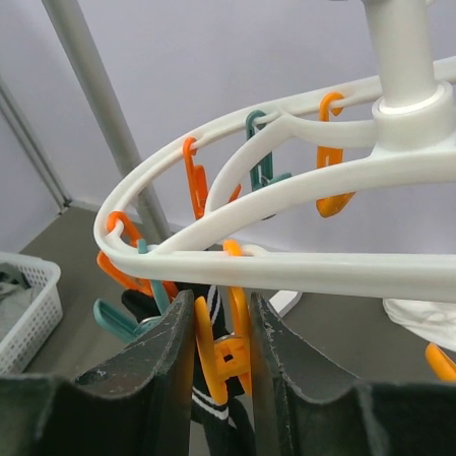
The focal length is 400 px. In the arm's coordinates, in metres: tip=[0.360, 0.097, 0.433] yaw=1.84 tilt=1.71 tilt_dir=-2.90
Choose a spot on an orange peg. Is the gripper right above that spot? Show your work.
Orange peg: at (233, 344)
Spot straight below the gripper: (224, 301)
Gap right in the image ≈ 0.001 m
Gap up in the image ≈ -0.011 m
Image right, in the arm's axes = (cos(yaw), sin(yaw)) = (cos(1.84), sin(1.84)) = (-0.266, 0.964)
Image up, in the arm's axes = (-sin(yaw), cos(yaw)) = (-0.964, -0.266)
Move = gap right * image right + gap up * image up = 0.001 * (-0.266, 0.964) + (-0.011) * (-0.964, -0.266) = (0.010, 0.004) m
Goal = tip + move = (0.360, 0.097) + (0.010, 0.004) = (0.370, 0.101) m
Distance to move = sqrt(0.010^2 + 0.004^2) = 0.011 m
Lined up (within 0.02 m)? 0.011 < 0.02, so yes
